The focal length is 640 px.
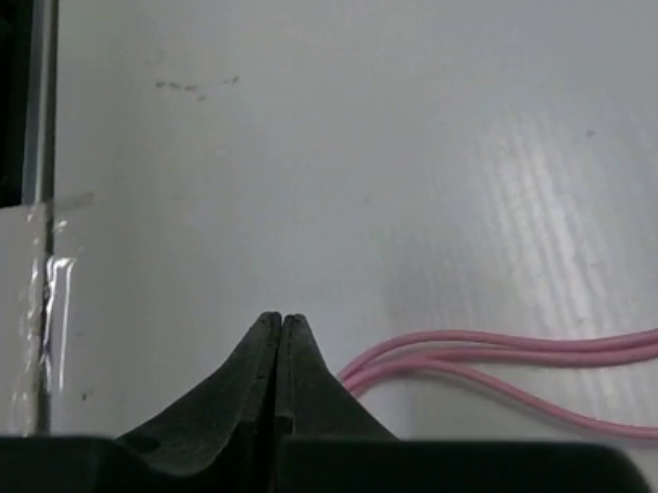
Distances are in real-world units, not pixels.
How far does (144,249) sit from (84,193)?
45mm

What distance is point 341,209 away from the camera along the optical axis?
21.3cm

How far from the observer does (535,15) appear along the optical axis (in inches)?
8.43

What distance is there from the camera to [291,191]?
22.3 centimetres

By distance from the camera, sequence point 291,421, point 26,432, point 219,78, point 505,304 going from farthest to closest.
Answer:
point 219,78, point 26,432, point 505,304, point 291,421

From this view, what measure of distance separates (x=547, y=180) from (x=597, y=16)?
6.0cm

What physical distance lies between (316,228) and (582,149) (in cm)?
8.7

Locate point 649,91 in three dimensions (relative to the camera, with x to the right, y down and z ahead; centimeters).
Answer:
(9.6, -4.6, 19.2)

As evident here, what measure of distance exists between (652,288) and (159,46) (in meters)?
0.21

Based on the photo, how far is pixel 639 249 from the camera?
0.18 metres

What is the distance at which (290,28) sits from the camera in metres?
0.25

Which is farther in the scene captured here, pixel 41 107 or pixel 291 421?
pixel 41 107

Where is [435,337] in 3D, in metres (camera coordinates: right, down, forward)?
(0.031, 0.026, 0.187)

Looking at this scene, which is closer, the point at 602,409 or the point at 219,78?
the point at 602,409

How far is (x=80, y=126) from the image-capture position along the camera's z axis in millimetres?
274

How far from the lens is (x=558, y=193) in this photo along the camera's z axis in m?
0.19

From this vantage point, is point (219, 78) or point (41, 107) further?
point (41, 107)

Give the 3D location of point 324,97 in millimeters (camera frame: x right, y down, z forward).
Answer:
(-2, -54, 233)

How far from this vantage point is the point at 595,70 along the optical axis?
20.0cm

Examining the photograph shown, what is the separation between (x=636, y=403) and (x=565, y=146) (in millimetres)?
77

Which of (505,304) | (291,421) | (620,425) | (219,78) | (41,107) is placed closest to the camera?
(291,421)

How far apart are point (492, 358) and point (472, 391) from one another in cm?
1.1

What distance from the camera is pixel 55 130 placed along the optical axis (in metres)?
0.28
